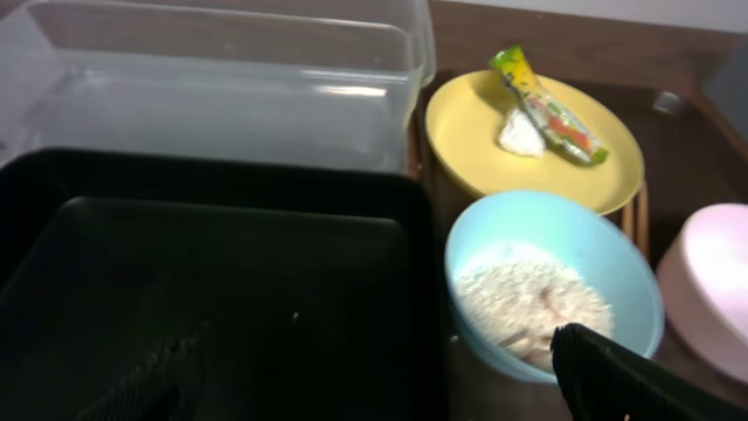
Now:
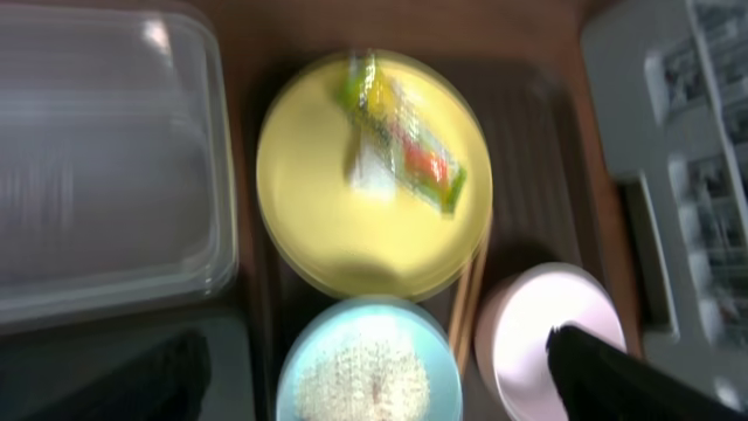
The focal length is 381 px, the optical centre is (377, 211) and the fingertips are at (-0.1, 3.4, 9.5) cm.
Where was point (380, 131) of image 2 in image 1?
[525, 99]
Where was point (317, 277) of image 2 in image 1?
[475, 186]
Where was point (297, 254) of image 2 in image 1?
[458, 171]
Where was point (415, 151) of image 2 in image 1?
[558, 118]
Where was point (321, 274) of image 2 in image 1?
[479, 186]
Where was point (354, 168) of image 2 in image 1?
[505, 129]
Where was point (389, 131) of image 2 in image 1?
[533, 103]
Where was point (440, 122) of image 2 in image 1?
[577, 114]
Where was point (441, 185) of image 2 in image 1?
[586, 149]
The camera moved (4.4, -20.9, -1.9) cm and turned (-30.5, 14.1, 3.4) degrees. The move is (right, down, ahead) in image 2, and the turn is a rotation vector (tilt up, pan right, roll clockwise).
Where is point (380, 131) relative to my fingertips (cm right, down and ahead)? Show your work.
Match in image 1: (525, 99)
Lens distortion: small
Without the rotation = (525, 99) rotated by (30.5, -14.1, -3.4) degrees = (442, -183)
Disparity in y = -183 - 131 = -314 px
Pixels from centre = -183 - 211 = -394 px
Depth = (focal length * move down - pixels from centre * move ahead) / disparity = (381 * (-20.9) - (-394) * (-1.9)) / (-314) = (-7962.9 - 748.6) / (-314) = -8711.5 / (-314) = 27.7 cm
Right of the camera = (x - centre x) * depth / focal length = (380 - 377) * 27.7 / 381 = 0.2 cm
Down from the camera = (y - centre y) * depth / focal length = (131 - 211) * 27.7 / 381 = -5.8 cm
Offset = (right, down, depth) - fingertips = (0.2, -5.8, 27.7) - (-0.1, 3.4, 9.5) = (0.3, -9.2, 18.2) cm
Between the fingers? no
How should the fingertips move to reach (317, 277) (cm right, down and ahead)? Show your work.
Match in image 1: (475, 186)
Lens distortion: small
Without the rotation = (475, 186) rotated by (30.5, -14.1, -3.4) degrees = (378, -48)
Disparity in y = -48 - 277 = -325 px
Pixels from centre = -48 - 211 = -259 px
Depth = (focal length * move down - pixels from centre * move ahead) / disparity = (381 * (-20.9) - (-259) * (-1.9)) / (-325) = (-7962.9 - 492.1) / (-325) = -8455 / (-325) = 26.0 cm
Right of the camera = (x - centre x) * depth / focal length = (317 - 377) * 26.0 / 381 = -4.1 cm
Down from the camera = (y - centre y) * depth / focal length = (277 - 211) * 26.0 / 381 = 4.5 cm
Offset = (right, down, depth) - fingertips = (-4.1, 4.5, 26.0) - (-0.1, 3.4, 9.5) = (-4.0, 1.1, 16.5) cm
Between the fingers? no
